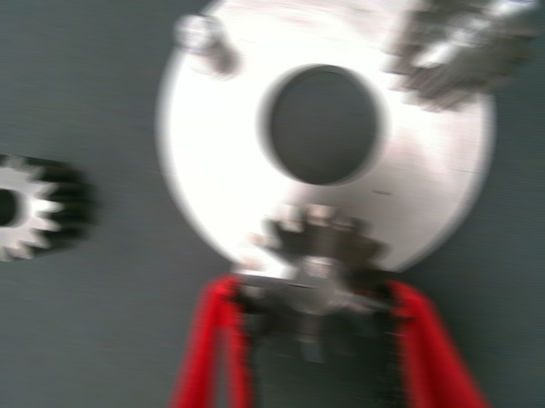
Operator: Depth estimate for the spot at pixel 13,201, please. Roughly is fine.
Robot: 13 cm
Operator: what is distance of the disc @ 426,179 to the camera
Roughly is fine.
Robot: 14 cm
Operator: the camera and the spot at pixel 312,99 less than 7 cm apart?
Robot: no
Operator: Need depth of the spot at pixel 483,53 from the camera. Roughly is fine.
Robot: 10 cm
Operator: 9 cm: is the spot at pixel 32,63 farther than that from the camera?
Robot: yes
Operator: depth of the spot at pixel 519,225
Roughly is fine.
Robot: 14 cm
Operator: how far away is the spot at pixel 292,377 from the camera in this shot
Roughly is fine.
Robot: 15 cm
